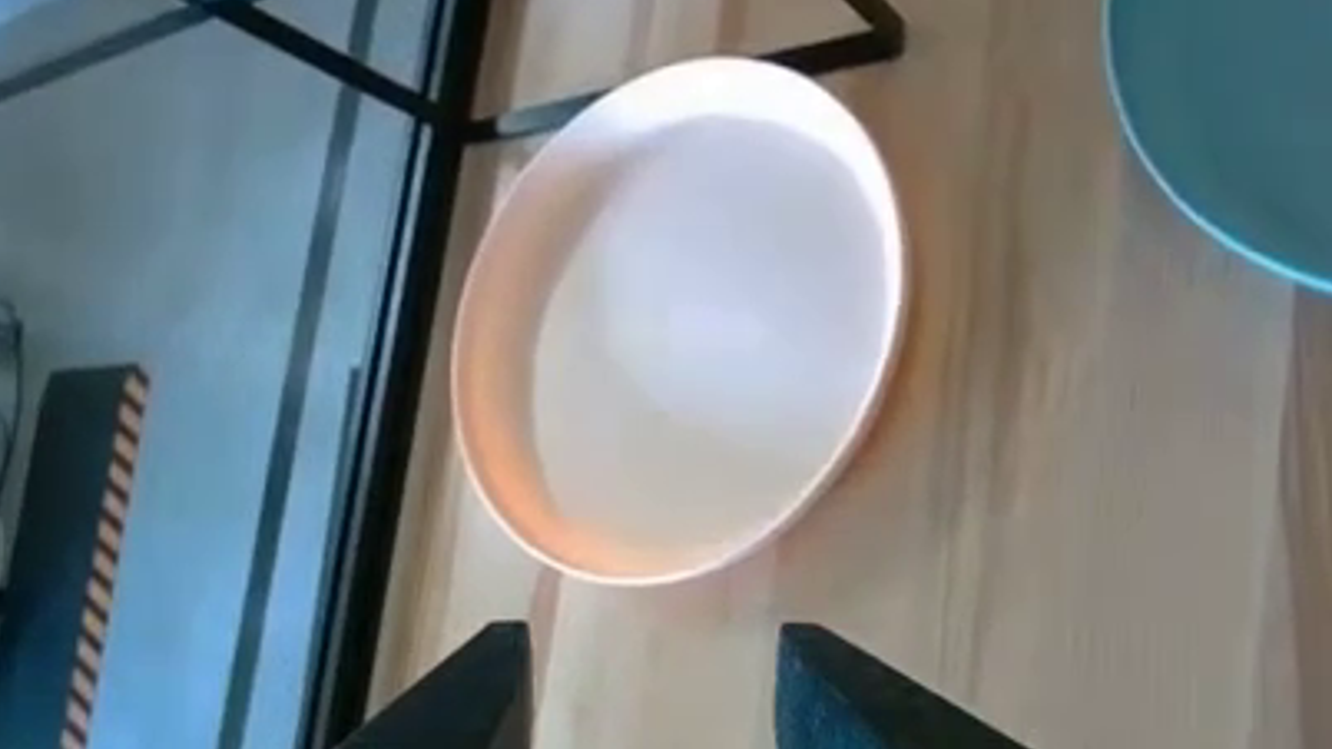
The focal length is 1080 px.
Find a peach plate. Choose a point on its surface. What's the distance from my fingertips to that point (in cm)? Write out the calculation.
Where the fingertips would meet: pixel (670, 674), depth ~ 11.0 cm
Peach plate: pixel (684, 313), depth ~ 39.0 cm
Ahead = object depth - fingertip depth = 39.0 - 11.0 = 28.0 cm
Right of the fingertips ~ 3.1 cm
Down from the fingertips ~ -8.2 cm
Total distance = sqrt(ahead**2 + right**2 + down**2) = sqrt(28.0**2 + 3.1**2 + (-8.2)**2) = 29.3 cm
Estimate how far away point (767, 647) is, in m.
0.346
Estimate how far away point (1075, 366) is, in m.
0.300
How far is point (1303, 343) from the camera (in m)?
0.265
